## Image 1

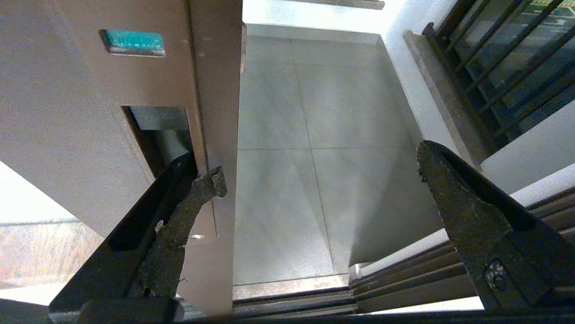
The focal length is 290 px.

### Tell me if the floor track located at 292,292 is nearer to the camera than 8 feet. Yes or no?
yes

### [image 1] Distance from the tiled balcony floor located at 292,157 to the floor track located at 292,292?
roughly 1.9 feet

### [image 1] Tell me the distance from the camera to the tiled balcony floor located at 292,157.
roughly 4.5 feet

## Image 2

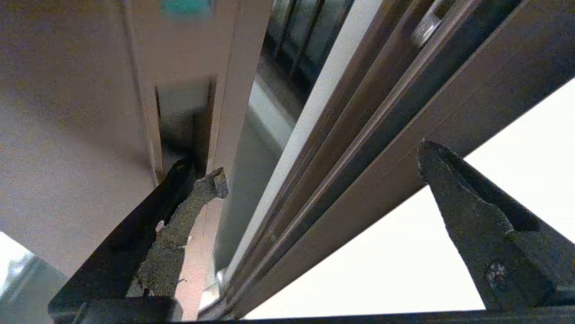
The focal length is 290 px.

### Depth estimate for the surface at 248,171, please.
roughly 4.6 feet

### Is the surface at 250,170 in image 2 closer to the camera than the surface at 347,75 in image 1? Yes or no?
yes

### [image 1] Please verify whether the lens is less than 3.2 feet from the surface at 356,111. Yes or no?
no

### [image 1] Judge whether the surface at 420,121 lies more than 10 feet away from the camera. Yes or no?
no

